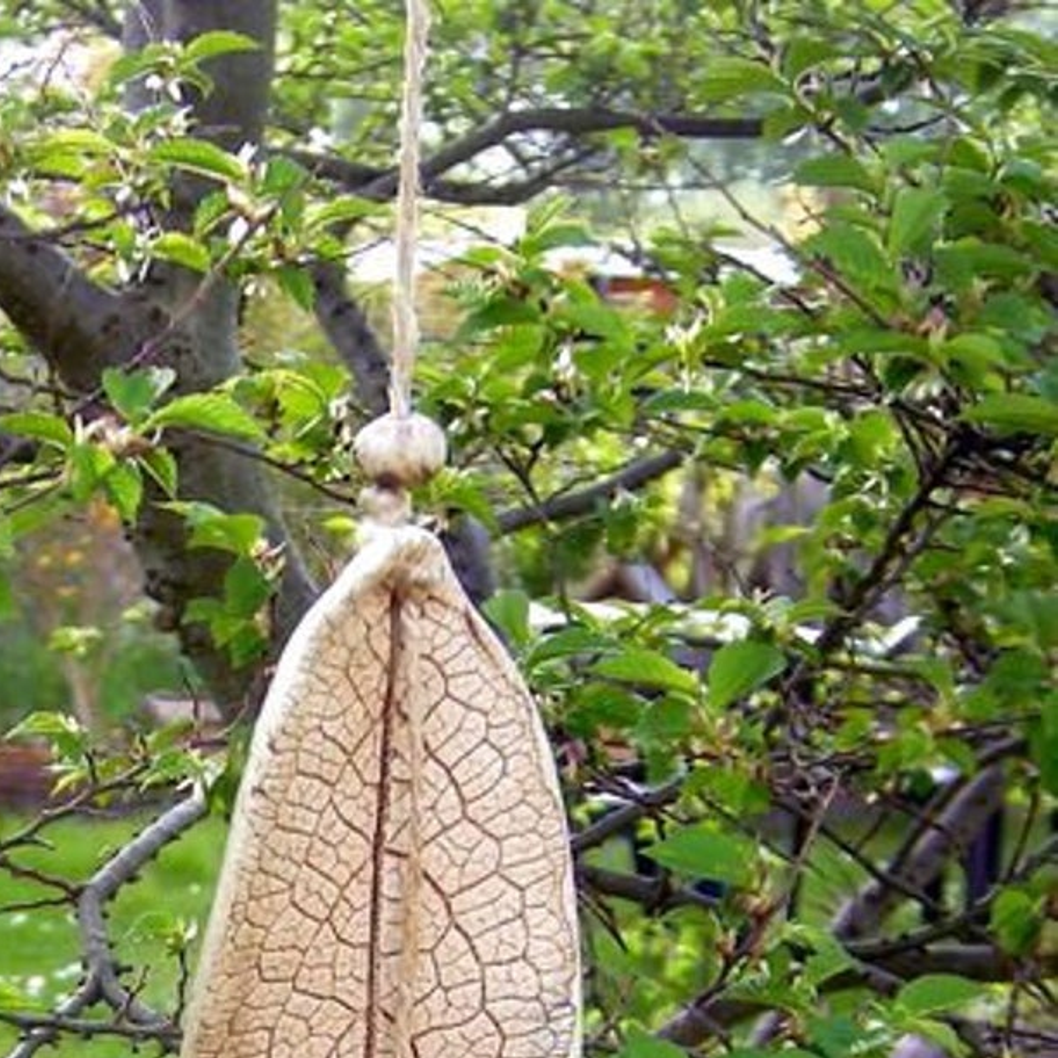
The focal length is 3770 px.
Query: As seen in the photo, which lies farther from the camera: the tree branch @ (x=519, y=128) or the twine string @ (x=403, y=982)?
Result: tree branch
